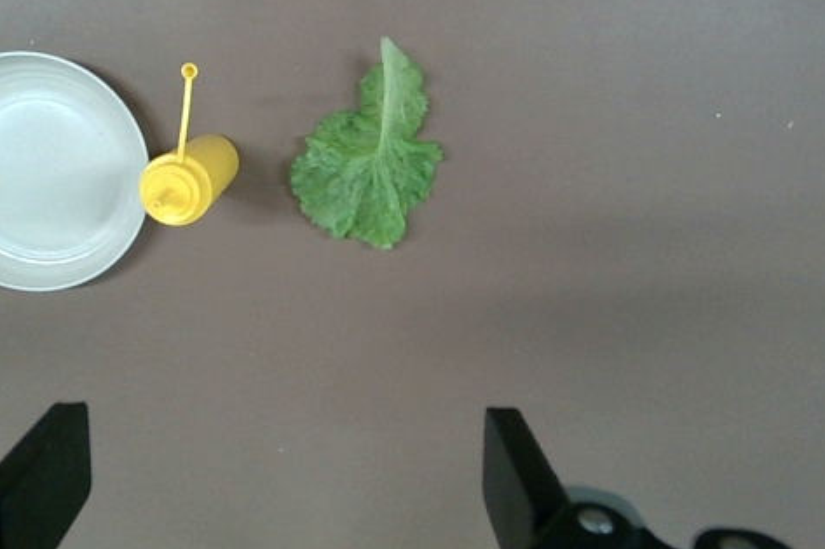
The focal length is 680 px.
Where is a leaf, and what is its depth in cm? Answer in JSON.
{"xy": [361, 173], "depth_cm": 55.4}
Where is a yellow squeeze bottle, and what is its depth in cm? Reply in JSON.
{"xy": [187, 178], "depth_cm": 42.1}
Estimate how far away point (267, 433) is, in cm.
61.3
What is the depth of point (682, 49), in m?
0.564
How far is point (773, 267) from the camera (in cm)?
59.6
